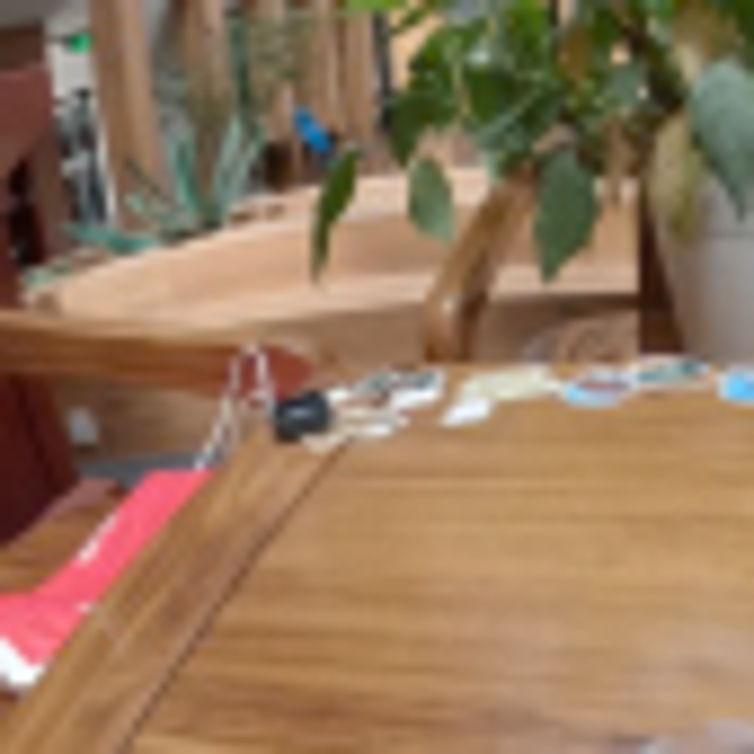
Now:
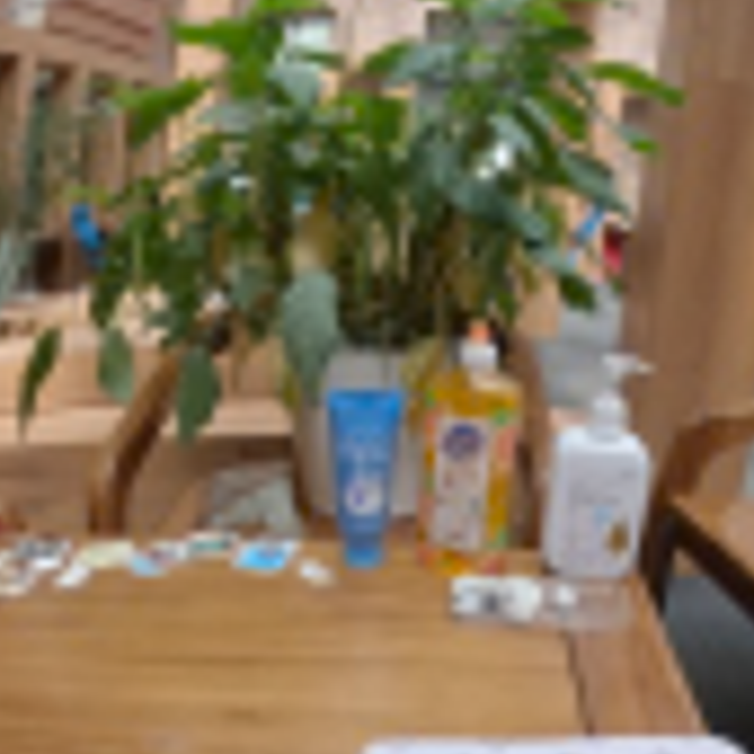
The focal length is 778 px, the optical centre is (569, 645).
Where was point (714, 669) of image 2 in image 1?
out of view
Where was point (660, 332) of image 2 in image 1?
out of view
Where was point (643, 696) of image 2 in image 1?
out of view
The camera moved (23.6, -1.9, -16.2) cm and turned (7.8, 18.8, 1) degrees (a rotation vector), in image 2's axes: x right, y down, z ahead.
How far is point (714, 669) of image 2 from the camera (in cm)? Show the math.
Same point in image 1: out of view, so can't triangulate
Depth by eye ≈ 169.7 cm
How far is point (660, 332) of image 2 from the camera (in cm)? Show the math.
Same point in image 1: out of view, so can't triangulate
Depth by eye ≈ 168.5 cm
